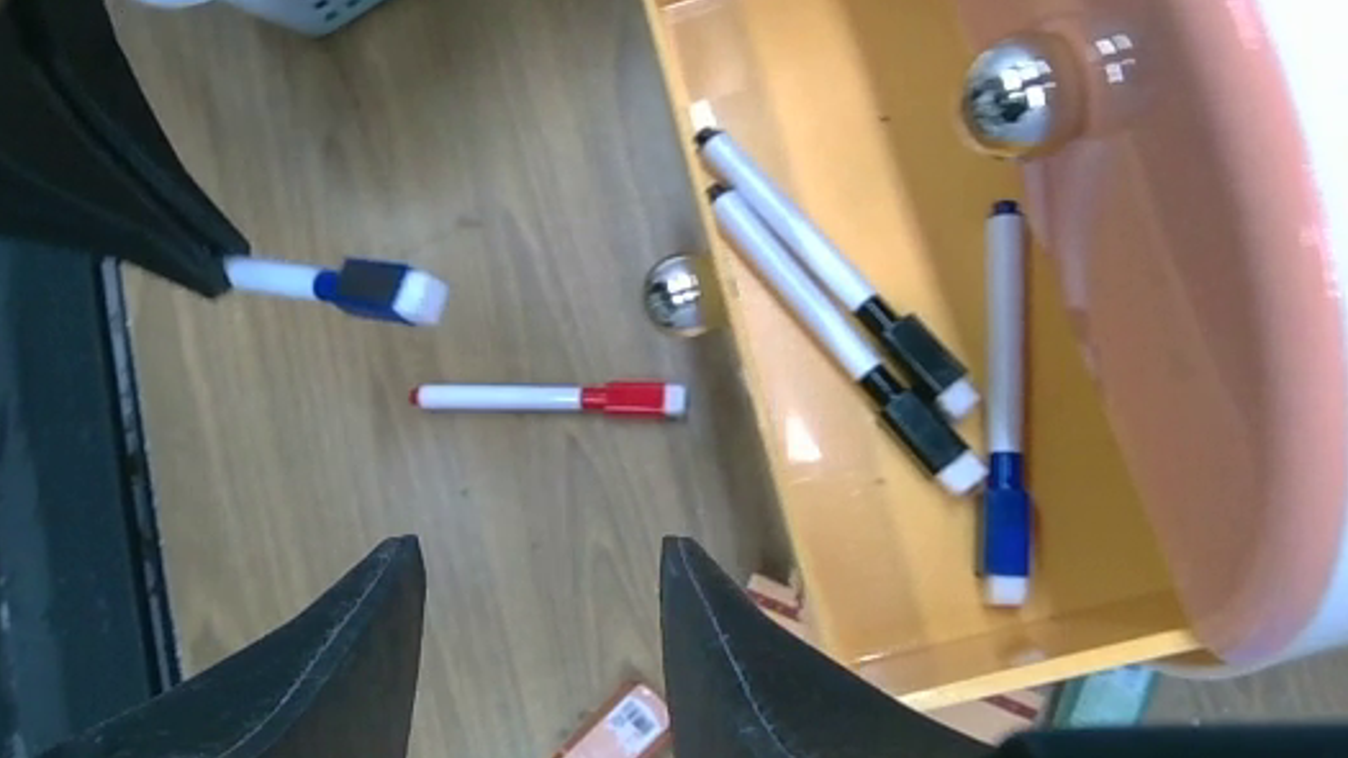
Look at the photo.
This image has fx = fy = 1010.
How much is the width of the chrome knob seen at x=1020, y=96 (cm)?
around 2.0 cm

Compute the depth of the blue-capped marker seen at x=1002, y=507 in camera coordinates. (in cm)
around 26.4 cm

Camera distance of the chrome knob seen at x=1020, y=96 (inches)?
around 7.0 in

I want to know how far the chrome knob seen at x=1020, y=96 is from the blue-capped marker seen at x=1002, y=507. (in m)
around 0.122 m

